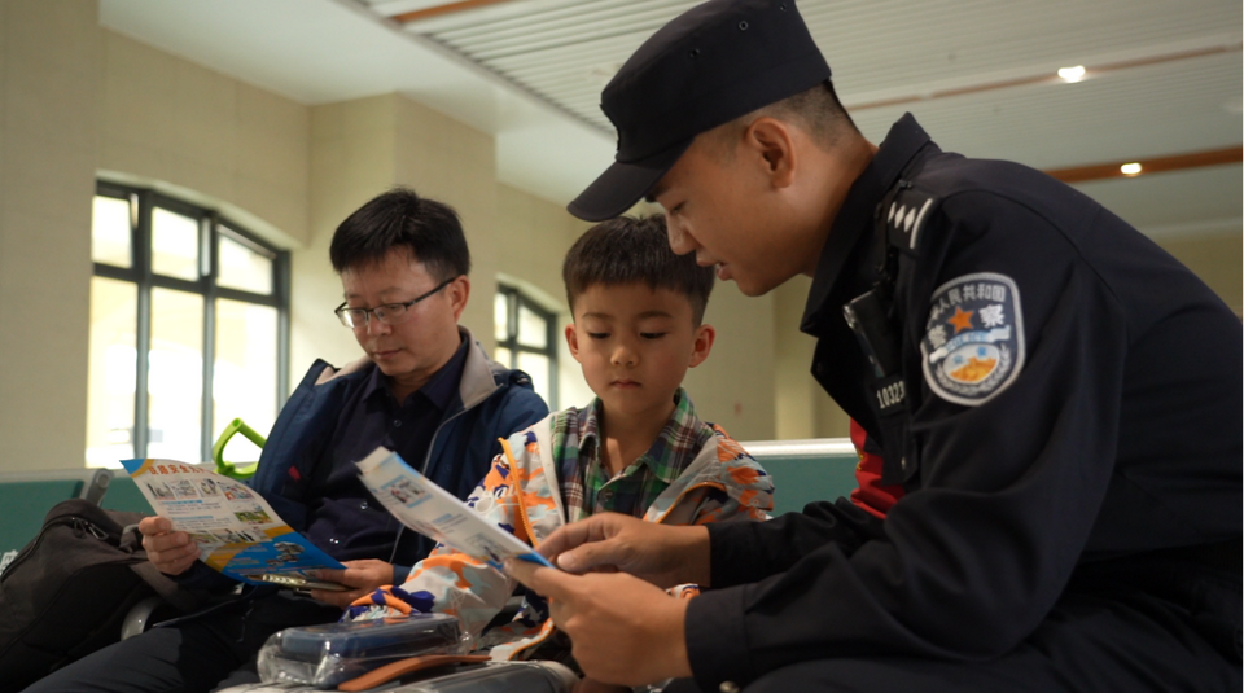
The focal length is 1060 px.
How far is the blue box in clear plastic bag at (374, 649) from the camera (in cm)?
151.7
